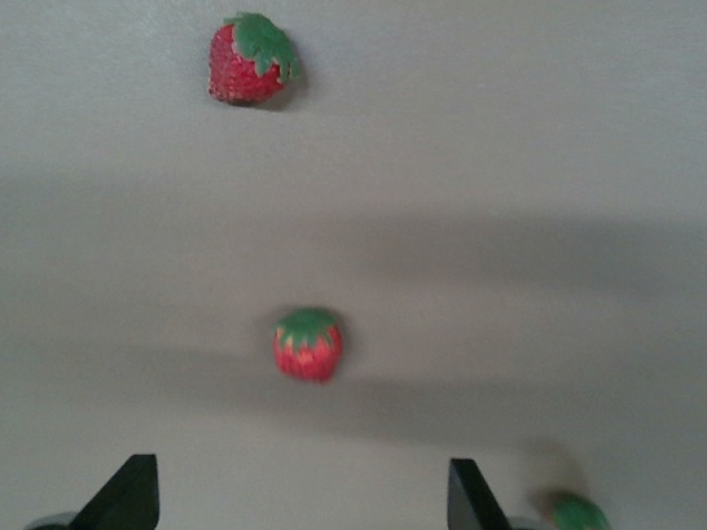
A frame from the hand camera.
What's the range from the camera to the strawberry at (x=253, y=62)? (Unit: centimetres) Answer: 18.1 centimetres
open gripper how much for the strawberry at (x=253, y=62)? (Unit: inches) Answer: 1.3 inches
